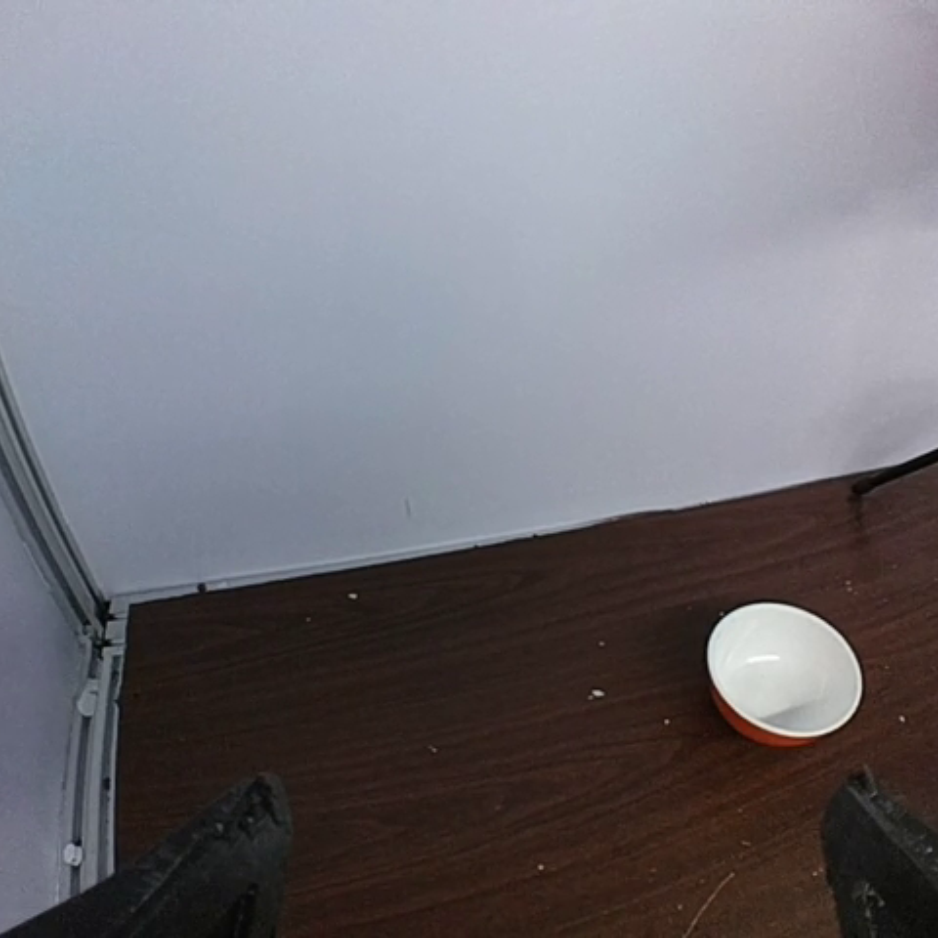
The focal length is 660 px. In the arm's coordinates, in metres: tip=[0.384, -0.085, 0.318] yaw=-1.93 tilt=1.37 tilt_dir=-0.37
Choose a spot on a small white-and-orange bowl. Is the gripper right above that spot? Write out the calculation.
Small white-and-orange bowl: at (786, 673)
Where the gripper would land: below the image
Error right in the image ≈ 0.192 m
Error up in the image ≈ 0.249 m
Image right, in the arm's axes = (cos(yaw), sin(yaw)) = (cos(-1.93), sin(-1.93)) = (-0.352, -0.936)
Image up, in the arm's axes = (-sin(yaw), cos(yaw)) = (0.936, -0.352)
Move = error right × image right + error up × image up = 0.192 × (-0.352, -0.936) + 0.249 × (0.936, -0.352) = (0.165, -0.267) m
Goal = tip + move = (0.384, -0.085) + (0.165, -0.267) = (0.549, -0.352) m
Distance to move = √(0.165² + (-0.267)²) = 0.314 m
Lined up (within 0.02 m)? 0.314 ≥ 0.02, so no
